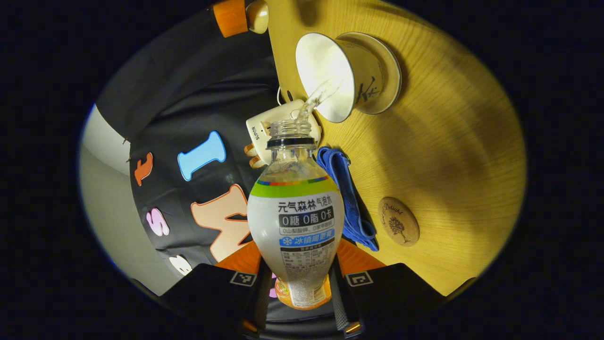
Question: I'd like to know the distance between the spot at column 409, row 147 and the spot at column 339, row 167. I need it in cm.
Answer: 20.7 centimeters

Question: Which object has the greater depth, the spot at column 409, row 147 or the spot at column 339, row 167?
Answer: the spot at column 339, row 167

Question: Along the viewing direction, how far away is the spot at column 381, row 123? I need it in cm.
Answer: 16.2 centimeters

